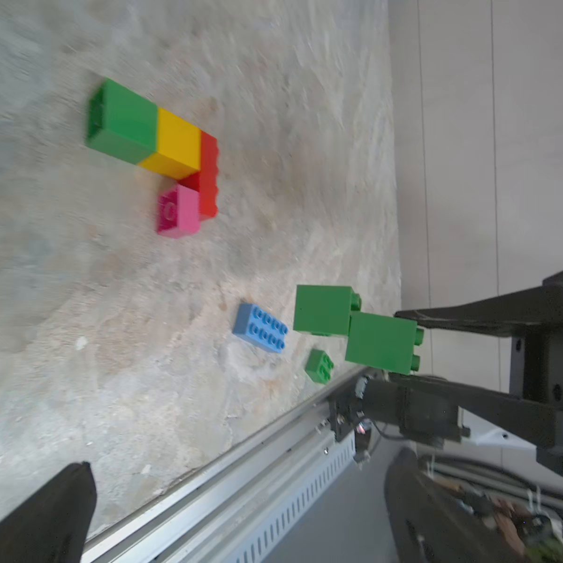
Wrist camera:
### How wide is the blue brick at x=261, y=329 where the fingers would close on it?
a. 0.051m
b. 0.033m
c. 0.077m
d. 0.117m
b. 0.033m

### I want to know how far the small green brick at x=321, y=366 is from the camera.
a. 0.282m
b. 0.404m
b. 0.404m

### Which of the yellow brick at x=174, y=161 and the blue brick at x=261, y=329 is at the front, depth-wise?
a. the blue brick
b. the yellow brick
b. the yellow brick

